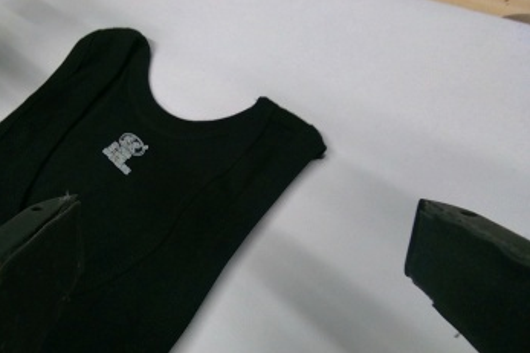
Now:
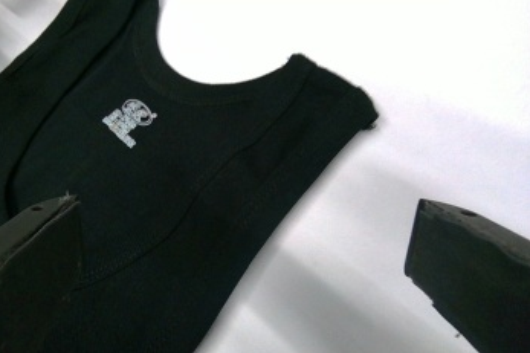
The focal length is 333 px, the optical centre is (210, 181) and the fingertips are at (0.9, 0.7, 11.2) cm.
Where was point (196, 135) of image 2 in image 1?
[180, 163]
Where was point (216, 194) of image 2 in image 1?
[196, 213]
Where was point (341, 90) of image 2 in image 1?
[297, 127]
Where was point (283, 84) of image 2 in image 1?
[251, 122]
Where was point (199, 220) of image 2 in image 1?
[182, 235]
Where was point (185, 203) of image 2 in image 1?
[171, 221]
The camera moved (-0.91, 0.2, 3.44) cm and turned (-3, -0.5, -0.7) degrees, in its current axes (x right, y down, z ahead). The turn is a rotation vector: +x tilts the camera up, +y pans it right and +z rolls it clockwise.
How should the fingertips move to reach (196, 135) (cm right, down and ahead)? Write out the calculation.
In image 1: (180, 163)
Lens distortion: small
Corrected for the turn = (180, 163) rotated by (3, 0.5, 0.7) degrees = (183, 145)
Parallax in x = 183 - 196 = -13 px
Pixels from centre = 183 - 210 = -27 px
Depth = (focal length * move right - pixels from centre * move ahead) / parallax = (333 * (-0.91) - (-27) * 3.44) / (-13) = (-303.03 - (-92.88)) / (-13) = -210.15 / (-13) = 16.2 cm
Right of the camera = (x - centre x) * depth / focal length = (196 - 210) * 16.2 / 333 = -0.7 cm
Down from the camera = (y - centre y) * depth / focal length = (135 - 181) * 16.2 / 333 = -2.2 cm
Offset = (right, down, depth) - fingertips = (-0.7, -2.2, 16.2) - (0.9, 0.7, 11.2) = (-1.6, -2.9, 5.0) cm
Between the fingers? no
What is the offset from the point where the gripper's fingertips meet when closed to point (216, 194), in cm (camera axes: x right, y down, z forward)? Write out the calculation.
In image 1: (196, 213)
Lens distortion: small
Corrected for the turn = (196, 213) rotated by (3, 0.5, 0.7) degrees = (199, 195)
Parallax in x = 199 - 216 = -17 px
Pixels from centre = 199 - 210 = -11 px
Depth = (focal length * move right - pixels from centre * move ahead) / parallax = (333 * (-0.91) - (-11) * 3.44) / (-17) = (-303.03 - (-37.84)) / (-17) = -265.19 / (-17) = 15.6 cm
Right of the camera = (x - centre x) * depth / focal length = (216 - 210) * 15.6 / 333 = 0.3 cm
Down from the camera = (y - centre y) * depth / focal length = (194 - 181) * 15.6 / 333 = 0.6 cm
Offset = (right, down, depth) - fingertips = (0.3, 0.6, 15.6) - (0.9, 0.7, 11.2) = (-0.6, -0.1, 4.4) cm
Between the fingers? no
